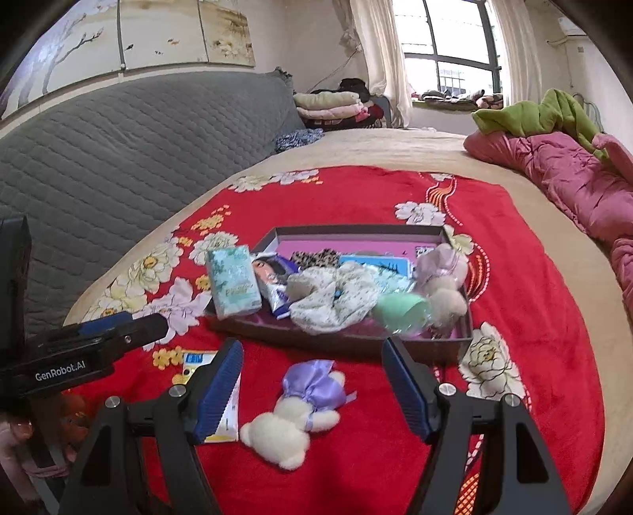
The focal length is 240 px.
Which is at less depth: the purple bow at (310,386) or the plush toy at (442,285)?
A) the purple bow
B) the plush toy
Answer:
A)
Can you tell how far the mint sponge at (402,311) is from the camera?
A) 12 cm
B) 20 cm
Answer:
B)
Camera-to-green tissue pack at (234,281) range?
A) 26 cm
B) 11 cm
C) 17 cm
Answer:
A)
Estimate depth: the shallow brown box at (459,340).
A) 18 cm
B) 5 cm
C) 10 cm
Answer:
A)
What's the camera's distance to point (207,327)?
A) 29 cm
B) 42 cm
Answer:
A)
